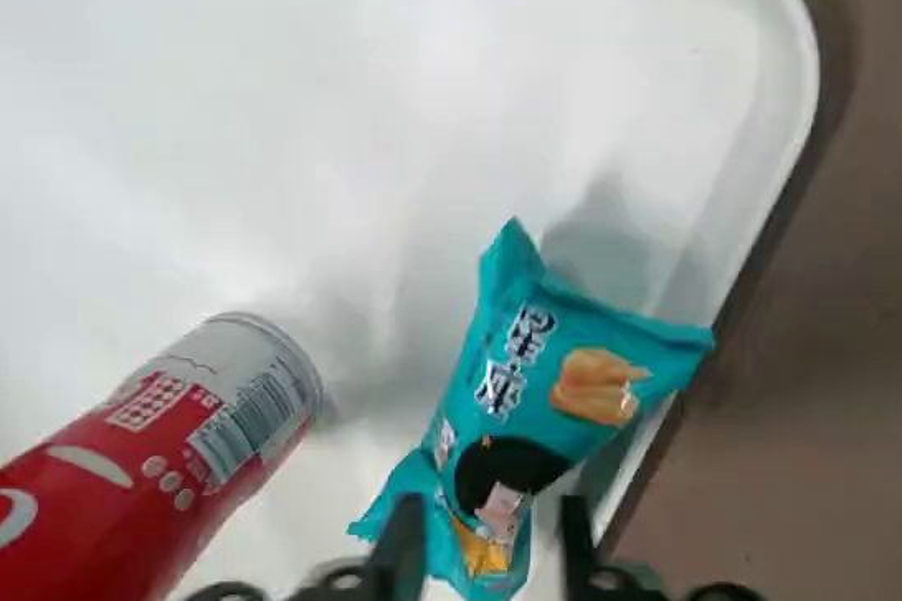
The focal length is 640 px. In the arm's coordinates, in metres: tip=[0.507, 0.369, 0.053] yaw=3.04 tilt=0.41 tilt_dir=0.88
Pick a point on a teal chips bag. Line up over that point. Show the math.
Teal chips bag: at (557, 372)
Where the gripper would land: (494, 523)
Gap right in the picture ≈ 0.014 m
Gap up in the picture ≈ 0.041 m
Picture right, in the arm's axes = (cos(yaw), sin(yaw)) = (cos(3.04), sin(3.04)) = (-0.995, 0.101)
Picture up, in the arm's axes = (-sin(yaw), cos(yaw)) = (-0.101, -0.995)
Move = gap right × picture right + gap up × picture up = 0.014 × (-0.995, 0.101) + 0.041 × (-0.101, -0.995) = (-0.018, -0.039) m
Goal = tip + move = (0.507, 0.369) + (-0.018, -0.039) = (0.489, 0.330) m
Distance to move = √((-0.018)² + (-0.039)²) = 0.043 m
Lined up already (within 0.02 m)? 0.043 ≥ 0.02, so no
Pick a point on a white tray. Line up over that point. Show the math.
White tray: at (286, 108)
Where the gripper would land: (494, 523)
Gap right in the picture ≈ -0.071 m
Gap up in the picture ≈ 0.089 m
Picture right, in the arm's axes = (cos(yaw), sin(yaw)) = (cos(3.04), sin(3.04)) = (-0.995, 0.101)
Picture up, in the arm's axes = (-sin(yaw), cos(yaw)) = (-0.101, -0.995)
Move = gap right × picture right + gap up × picture up = -0.071 × (-0.995, 0.101) + 0.089 × (-0.101, -0.995) = (0.062, -0.096) m
Goal = tip + move = (0.507, 0.369) + (0.062, -0.096) = (0.569, 0.273) m
Distance to move = √(0.062² + (-0.096)²) = 0.114 m
Lined up already (within 0.02 m)? 0.114 ≥ 0.02, so no
